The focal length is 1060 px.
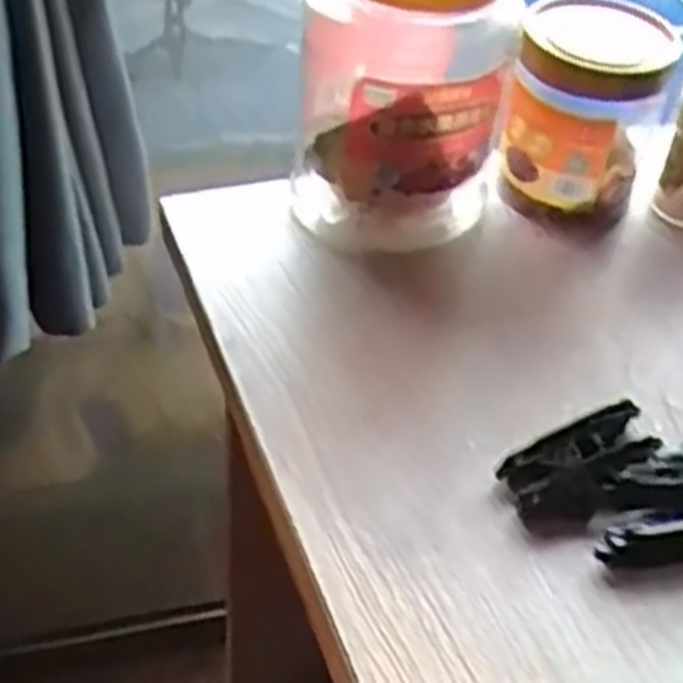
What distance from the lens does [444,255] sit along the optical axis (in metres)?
0.614

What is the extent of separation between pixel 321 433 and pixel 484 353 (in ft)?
0.357

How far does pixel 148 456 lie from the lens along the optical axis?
1.391m

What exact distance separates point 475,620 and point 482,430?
107mm

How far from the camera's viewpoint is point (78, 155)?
678 mm

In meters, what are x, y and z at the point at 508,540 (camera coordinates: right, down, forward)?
(0.073, 0.087, 0.459)

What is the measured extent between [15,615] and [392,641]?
3.745ft

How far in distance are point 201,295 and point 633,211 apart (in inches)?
10.93

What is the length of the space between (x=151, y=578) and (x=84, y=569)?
93 mm

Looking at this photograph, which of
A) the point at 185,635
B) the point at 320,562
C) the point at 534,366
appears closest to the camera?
the point at 320,562

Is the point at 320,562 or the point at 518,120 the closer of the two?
the point at 320,562

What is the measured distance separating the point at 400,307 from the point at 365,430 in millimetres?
101

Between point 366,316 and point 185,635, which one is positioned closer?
point 366,316

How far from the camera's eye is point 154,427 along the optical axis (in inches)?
54.13

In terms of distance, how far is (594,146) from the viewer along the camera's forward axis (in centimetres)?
60.3

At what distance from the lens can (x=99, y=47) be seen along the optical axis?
0.659 meters

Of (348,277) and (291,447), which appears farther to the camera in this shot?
(348,277)

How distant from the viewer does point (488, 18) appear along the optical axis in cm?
55.9

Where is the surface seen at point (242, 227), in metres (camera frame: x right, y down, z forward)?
(-0.057, -0.066, 0.619)

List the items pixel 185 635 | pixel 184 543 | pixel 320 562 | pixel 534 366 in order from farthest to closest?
pixel 184 543, pixel 185 635, pixel 534 366, pixel 320 562

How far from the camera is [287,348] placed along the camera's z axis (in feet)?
1.805

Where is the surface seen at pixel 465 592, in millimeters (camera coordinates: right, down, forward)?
(51, 104, 436)

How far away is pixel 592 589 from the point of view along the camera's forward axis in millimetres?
442
